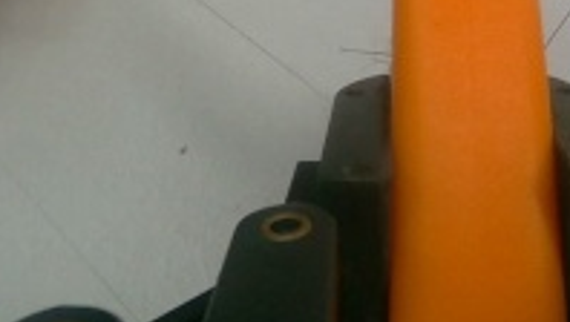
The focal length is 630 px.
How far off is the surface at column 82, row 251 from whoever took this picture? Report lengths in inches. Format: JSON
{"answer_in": 8.5}
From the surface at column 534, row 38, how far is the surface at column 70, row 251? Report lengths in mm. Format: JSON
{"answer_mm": 170}
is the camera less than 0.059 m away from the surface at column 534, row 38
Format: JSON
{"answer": false}
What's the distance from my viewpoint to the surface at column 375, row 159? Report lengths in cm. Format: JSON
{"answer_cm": 8.1}
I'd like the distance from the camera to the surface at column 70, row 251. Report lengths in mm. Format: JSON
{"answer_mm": 215}
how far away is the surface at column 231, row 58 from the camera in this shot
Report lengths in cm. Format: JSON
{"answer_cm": 24.1}
